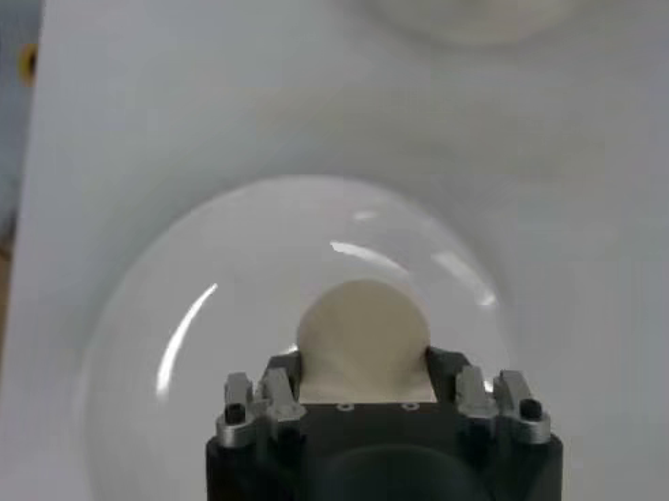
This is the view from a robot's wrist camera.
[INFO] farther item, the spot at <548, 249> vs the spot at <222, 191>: spot at <548, 249>
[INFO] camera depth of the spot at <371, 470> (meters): 0.129
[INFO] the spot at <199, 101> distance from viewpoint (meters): 0.329
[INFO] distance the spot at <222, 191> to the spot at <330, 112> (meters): 0.103
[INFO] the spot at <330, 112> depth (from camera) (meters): 0.350
